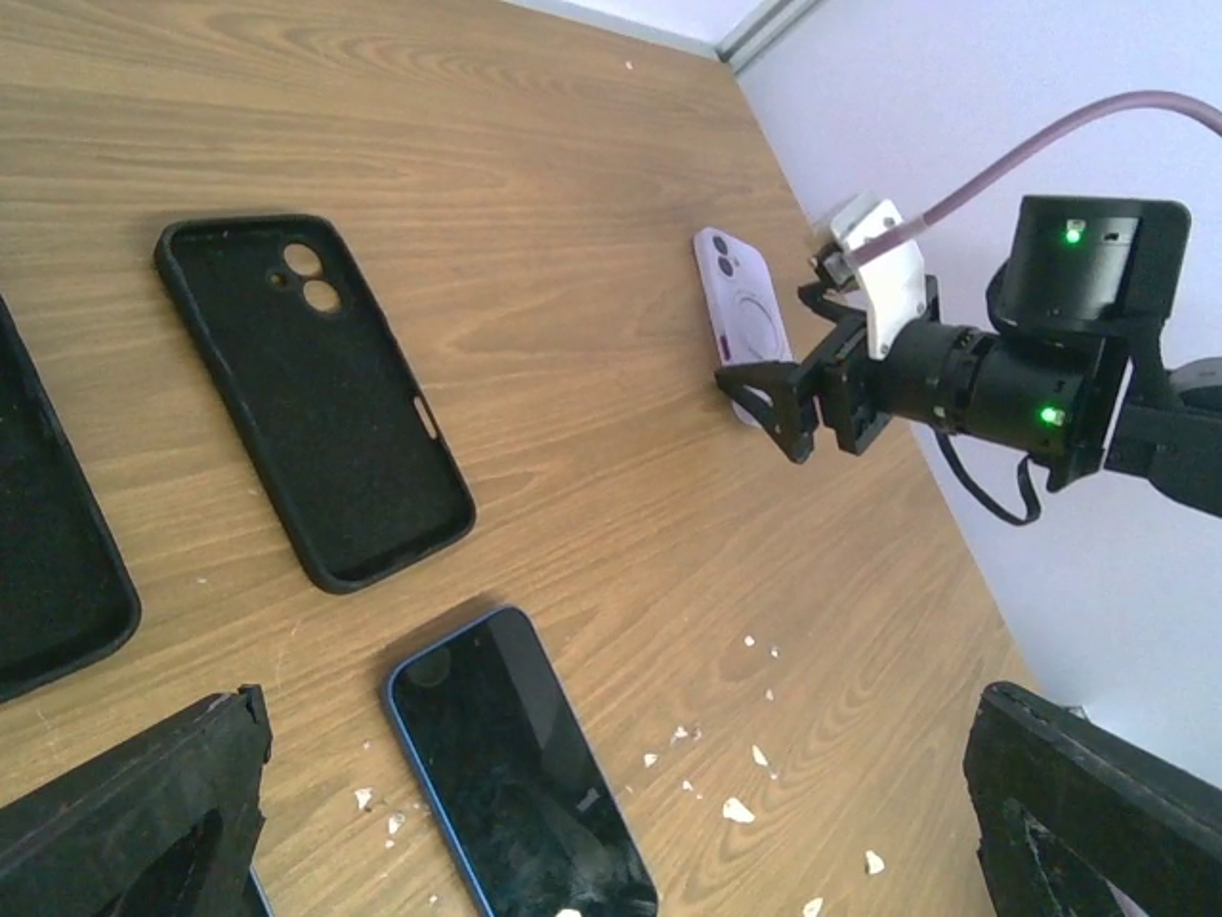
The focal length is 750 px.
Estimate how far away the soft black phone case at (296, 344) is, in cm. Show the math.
Physical span: about 15.2 cm
Opposite edges: (234, 218), (405, 566)
Span in pixels = sqrt((405 - 234)^2 + (566 - 218)^2) = 388 px
Depth = focal length * physical span / span in pixels = 750 * 15.2 / 388 = 29.4 cm
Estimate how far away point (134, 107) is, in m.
0.288
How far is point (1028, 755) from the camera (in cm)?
8.1
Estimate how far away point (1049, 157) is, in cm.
62.6
